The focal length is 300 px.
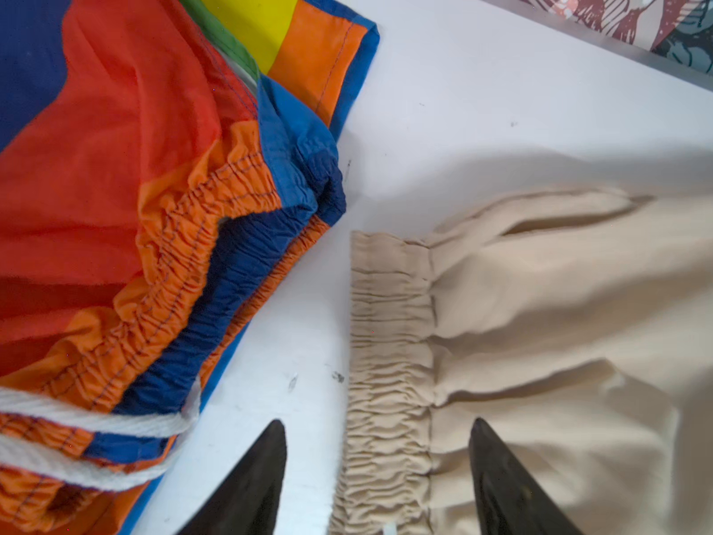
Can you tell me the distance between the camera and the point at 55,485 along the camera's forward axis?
11.8 cm

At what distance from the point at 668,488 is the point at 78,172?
319 mm

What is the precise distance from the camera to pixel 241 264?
143mm

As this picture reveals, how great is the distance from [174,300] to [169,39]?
0.10 metres

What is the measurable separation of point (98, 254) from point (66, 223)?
0.01m

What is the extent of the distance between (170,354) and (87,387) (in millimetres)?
27

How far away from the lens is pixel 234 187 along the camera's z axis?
0.13 m

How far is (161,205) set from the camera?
12.6 cm

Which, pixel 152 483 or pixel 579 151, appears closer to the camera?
pixel 152 483

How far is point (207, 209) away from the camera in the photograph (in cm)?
12.2

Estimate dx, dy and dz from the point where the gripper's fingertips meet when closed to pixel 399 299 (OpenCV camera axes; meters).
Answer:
(0.018, -0.032, 0.071)

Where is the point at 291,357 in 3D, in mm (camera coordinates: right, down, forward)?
(-35, 45, 166)

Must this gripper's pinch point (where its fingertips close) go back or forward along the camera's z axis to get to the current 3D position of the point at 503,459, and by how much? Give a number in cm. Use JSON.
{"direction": "back", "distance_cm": 2.1}

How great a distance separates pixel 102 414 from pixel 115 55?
12.5 centimetres

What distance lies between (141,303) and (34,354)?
0.04m

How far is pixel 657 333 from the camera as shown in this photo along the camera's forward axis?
0.525 feet

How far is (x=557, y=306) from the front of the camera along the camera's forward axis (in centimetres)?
16.9

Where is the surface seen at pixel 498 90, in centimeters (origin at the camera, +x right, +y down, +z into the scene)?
(9.8, -11.4, 19.8)

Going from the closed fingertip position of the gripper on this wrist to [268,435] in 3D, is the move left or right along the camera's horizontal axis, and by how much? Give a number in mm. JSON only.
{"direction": "left", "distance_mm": 30}

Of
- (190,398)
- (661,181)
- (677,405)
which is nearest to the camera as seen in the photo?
(190,398)

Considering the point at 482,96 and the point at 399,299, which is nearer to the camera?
the point at 399,299

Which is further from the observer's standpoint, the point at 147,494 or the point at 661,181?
the point at 661,181

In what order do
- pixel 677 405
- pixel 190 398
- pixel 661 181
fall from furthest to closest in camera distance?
1. pixel 661 181
2. pixel 677 405
3. pixel 190 398

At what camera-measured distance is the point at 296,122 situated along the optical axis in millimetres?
152

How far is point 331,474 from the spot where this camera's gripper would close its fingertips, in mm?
83

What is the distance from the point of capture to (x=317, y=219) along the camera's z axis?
0.16 metres

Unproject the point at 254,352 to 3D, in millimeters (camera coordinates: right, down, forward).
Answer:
(-54, 42, 165)
